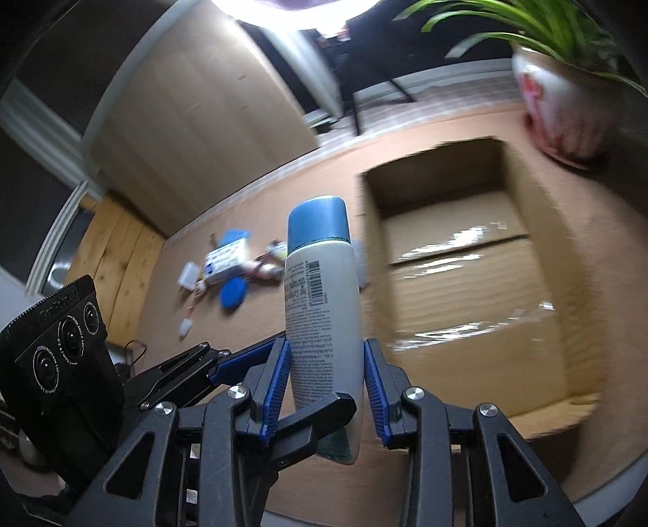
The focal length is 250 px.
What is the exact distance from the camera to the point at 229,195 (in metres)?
0.55

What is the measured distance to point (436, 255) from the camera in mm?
233

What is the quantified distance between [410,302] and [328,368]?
0.483 ft

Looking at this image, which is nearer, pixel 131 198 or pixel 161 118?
pixel 161 118

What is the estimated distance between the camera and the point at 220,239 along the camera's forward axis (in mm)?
472

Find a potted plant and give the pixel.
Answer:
(558, 106)

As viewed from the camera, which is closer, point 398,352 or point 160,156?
point 398,352

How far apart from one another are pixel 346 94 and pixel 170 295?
557 millimetres

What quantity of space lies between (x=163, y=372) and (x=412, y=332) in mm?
206

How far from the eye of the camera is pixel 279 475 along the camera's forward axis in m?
0.21

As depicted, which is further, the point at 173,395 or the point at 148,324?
the point at 148,324

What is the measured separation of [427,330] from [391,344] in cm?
3.7

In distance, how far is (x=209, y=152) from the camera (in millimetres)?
455

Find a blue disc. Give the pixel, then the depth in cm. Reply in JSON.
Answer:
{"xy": [233, 293], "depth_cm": 35.7}

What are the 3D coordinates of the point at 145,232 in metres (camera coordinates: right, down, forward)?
(-0.582, -0.158, 0.645)

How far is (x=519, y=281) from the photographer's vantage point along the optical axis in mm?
179

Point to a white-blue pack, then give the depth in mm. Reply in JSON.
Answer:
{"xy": [227, 259], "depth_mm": 370}

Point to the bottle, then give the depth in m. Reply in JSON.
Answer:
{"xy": [324, 292], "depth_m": 0.115}

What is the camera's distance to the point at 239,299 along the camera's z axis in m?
0.35

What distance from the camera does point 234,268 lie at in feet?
1.19

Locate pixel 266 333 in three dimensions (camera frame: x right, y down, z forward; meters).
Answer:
(-0.074, 0.067, 0.308)
